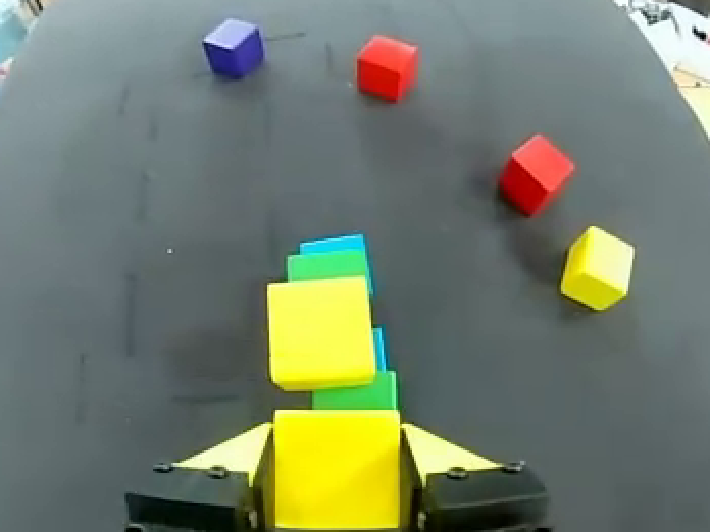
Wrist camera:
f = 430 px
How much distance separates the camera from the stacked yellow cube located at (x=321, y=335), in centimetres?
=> 12.8 cm
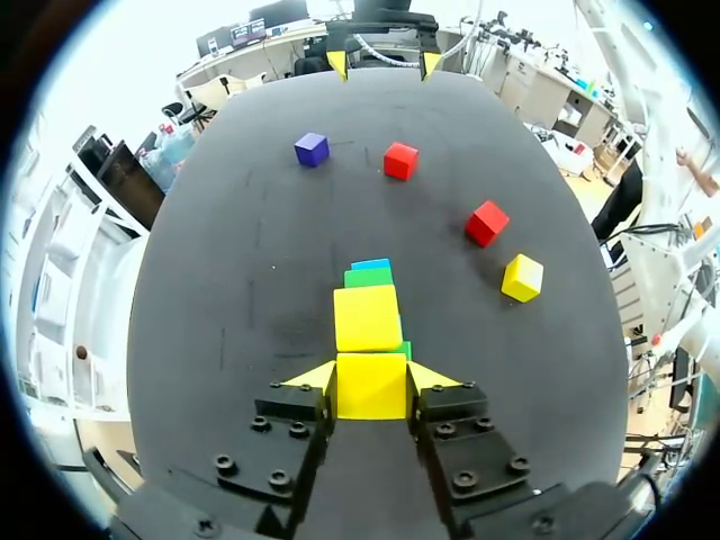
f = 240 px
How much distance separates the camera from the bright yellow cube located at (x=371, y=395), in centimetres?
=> 10.1 cm
